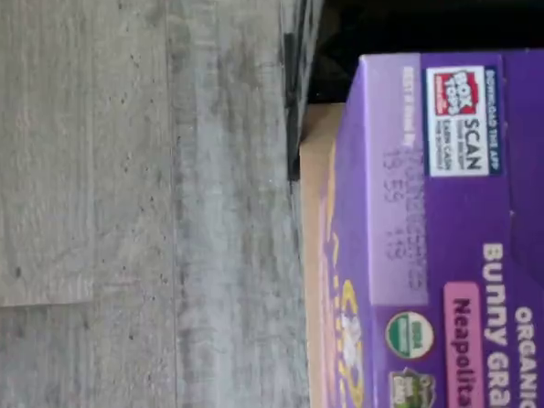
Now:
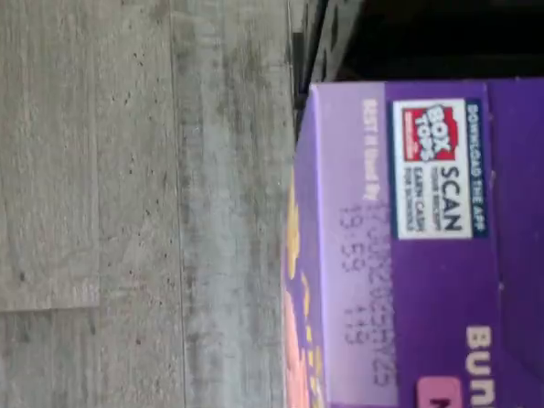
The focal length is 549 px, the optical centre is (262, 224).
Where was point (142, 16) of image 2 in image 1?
[138, 20]
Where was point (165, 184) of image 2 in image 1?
[160, 181]
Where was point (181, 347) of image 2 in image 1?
[173, 342]
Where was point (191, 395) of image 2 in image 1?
[182, 390]
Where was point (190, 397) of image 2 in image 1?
[181, 392]
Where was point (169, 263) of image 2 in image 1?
[162, 258]
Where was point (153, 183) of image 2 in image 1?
[147, 180]
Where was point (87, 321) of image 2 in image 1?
[80, 316]
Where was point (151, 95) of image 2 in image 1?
[146, 95]
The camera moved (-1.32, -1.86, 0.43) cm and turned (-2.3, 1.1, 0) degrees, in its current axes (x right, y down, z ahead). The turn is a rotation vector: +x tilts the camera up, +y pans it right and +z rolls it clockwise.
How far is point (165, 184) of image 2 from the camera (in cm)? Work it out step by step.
In image 1: (160, 181)
Lens distortion: small
Corrected for the turn = (160, 181) rotated by (2.3, -1.1, 0) degrees = (149, 159)
Shift in y = 159 − 184 = -25 px
Pixels from centre = 159 − 224 = -65 px
Depth = (focal length × move down − pixels from centre × move ahead) / shift = (549 × (-1.86) − (-65) × 0.43) / (-25) = (-1021.14 − (-27.95)) / (-25) = -993.19 / (-25) = 39.7 cm
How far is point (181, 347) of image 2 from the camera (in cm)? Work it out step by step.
In image 1: (173, 342)
Lens distortion: small
Corrected for the turn = (173, 342) rotated by (2.3, -1.1, 0) degrees = (163, 319)
Shift in y = 319 − 347 = -28 px
Pixels from centre = 319 − 224 = 95 px
Depth = (focal length × move down − pixels from centre × move ahead) / shift = (549 × (-1.86) − 95 × 0.43) / (-28) = (-1021.14 − 40.85) / (-28) = -1061.99 / (-28) = 37.9 cm
